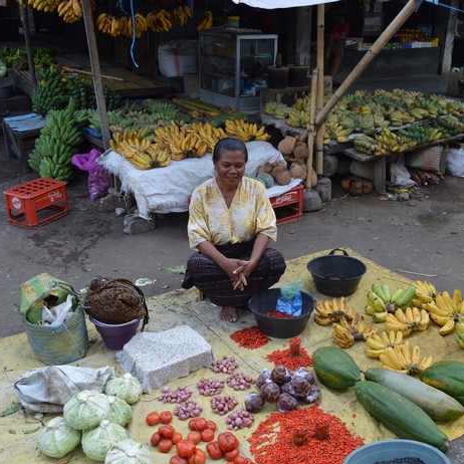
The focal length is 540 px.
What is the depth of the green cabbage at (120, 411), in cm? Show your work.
Edge pixels: (121, 399), (121, 426)
Actual size ≈ 15.1 cm
Size in the image = 426 − 399 = 27 px
Depth = focal length × actual size ÷ size in the image = 540 × 15.1 ÷ 27 = 302.0 cm
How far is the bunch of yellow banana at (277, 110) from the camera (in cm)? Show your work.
Edge pixels: (264, 105), (288, 113)
Actual size ≈ 35.4 cm
Size in the image = √((288 − 264)² + (113 − 105)²) = 25 px
Depth = focal length × actual size ÷ size in the image = 540 × 35.4 ÷ 25 = 764.6 cm
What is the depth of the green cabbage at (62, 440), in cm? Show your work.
Edge pixels: (69, 426), (45, 456)
Actual size ≈ 20.1 cm
Size in the image = √((69 − 45)² + (456 − 426)²) = 38 px
Depth = focal length × actual size ÷ size in the image = 540 × 20.1 ÷ 38 = 285.6 cm
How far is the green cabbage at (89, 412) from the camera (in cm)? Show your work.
Edge pixels: (63, 410), (109, 410)
Actual size ≈ 24.7 cm
Size in the image = 109 − 63 = 46 px
Depth = focal length × actual size ÷ size in the image = 540 × 24.7 ÷ 46 = 290.0 cm
